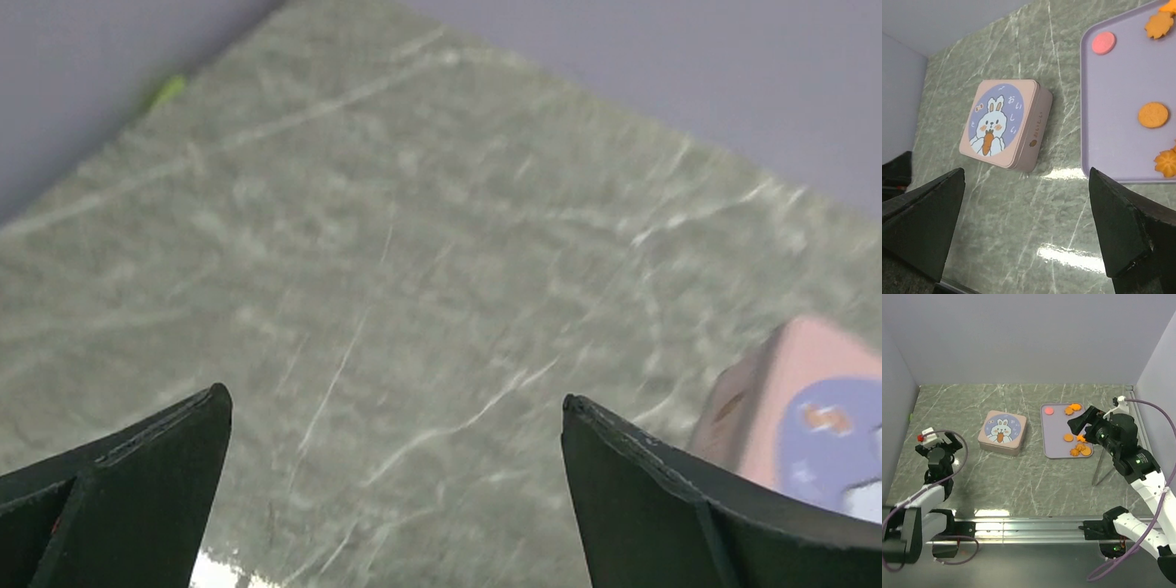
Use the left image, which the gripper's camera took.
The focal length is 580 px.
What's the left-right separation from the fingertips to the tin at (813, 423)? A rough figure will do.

Right 19cm

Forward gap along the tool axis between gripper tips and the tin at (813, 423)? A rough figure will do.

~6cm

